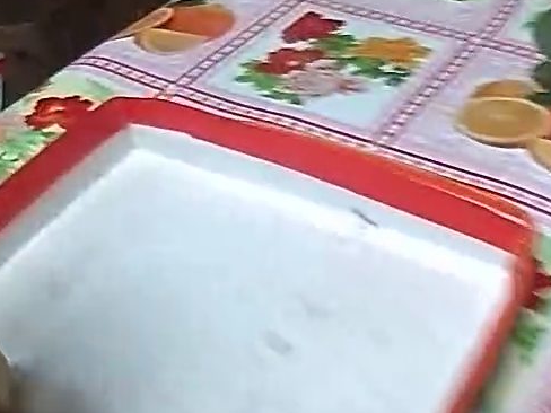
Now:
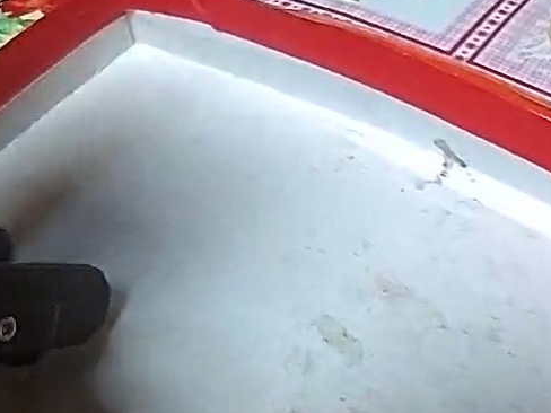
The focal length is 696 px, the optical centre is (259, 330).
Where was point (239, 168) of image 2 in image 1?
[214, 240]
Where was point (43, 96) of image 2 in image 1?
[66, 192]
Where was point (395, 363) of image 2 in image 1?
[322, 362]
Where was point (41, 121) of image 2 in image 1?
[66, 212]
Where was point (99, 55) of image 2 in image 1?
[108, 160]
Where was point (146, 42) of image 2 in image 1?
[143, 148]
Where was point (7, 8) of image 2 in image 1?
[31, 122]
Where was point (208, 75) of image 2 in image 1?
[190, 172]
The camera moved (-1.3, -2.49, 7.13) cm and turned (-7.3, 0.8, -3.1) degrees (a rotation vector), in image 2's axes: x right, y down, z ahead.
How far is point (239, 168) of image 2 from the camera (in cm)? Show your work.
In image 1: (214, 240)
Lens distortion: small
Corrected for the turn = (214, 240) rotated by (7.3, -0.8, 3.1) degrees = (210, 145)
Disparity in x = 210 - 239 = -29 px
Pixels from centre = 210 - 259 = -49 px
Depth = (focal length · move right - pixels from centre · move ahead) / disparity = (696 · (-1.3) - (-49) · 7.13) / (-29) = (-904.8 - (-349.37)) / (-29) = -555.43 / (-29) = 19.2 cm
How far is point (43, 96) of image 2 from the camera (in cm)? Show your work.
In image 1: (66, 192)
Lens distortion: too large to triangulate
Estimated depth ≈ 21.8 cm
